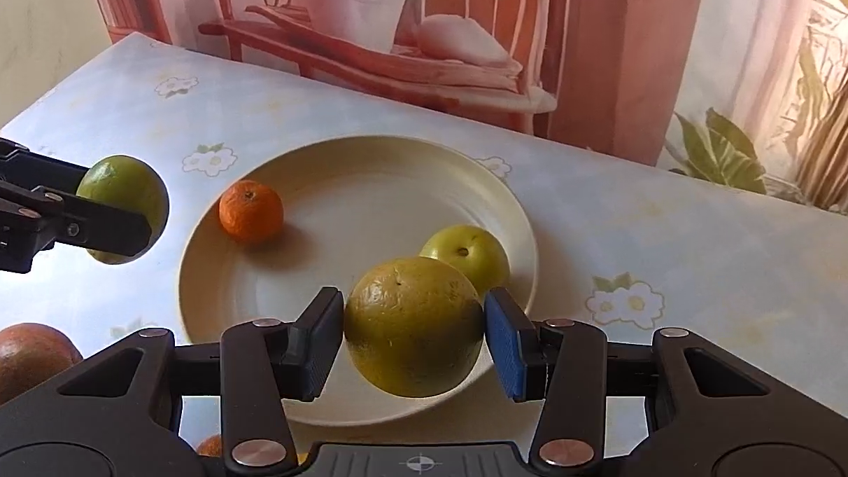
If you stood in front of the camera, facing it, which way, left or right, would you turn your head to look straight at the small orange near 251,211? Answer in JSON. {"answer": "right"}
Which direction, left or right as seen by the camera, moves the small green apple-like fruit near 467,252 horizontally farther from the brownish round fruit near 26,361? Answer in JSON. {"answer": "right"}
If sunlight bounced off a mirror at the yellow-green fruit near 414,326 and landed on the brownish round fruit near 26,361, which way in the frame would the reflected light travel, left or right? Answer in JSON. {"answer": "left"}
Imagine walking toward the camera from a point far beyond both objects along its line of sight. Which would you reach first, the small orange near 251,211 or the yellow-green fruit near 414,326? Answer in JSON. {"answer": "the small orange"}
